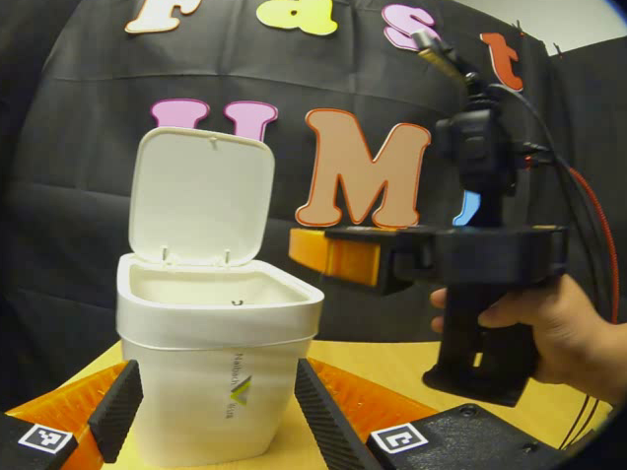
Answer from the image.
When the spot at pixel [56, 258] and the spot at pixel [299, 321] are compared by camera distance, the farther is the spot at pixel [56, 258].
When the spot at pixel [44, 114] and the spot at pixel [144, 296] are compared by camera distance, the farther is the spot at pixel [44, 114].
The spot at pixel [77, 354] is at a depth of 0.647 meters.
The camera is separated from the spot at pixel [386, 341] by 0.783 meters.
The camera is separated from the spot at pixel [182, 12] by 0.611 meters.
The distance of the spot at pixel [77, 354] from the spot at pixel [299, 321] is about 0.807 meters.
